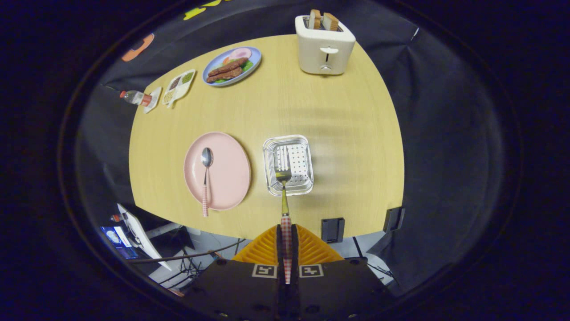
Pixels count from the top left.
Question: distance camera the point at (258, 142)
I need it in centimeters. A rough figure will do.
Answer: Maybe 33 centimeters.

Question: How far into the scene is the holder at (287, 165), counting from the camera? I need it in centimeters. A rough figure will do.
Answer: I'd estimate 30 centimeters.

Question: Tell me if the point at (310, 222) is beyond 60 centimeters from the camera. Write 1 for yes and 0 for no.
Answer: 0

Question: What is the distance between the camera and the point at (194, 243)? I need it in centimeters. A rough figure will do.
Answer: I'd say 111 centimeters.

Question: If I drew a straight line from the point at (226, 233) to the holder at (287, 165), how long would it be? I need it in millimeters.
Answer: Looks like 280 millimeters.

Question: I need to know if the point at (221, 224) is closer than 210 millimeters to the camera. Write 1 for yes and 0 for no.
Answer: 0

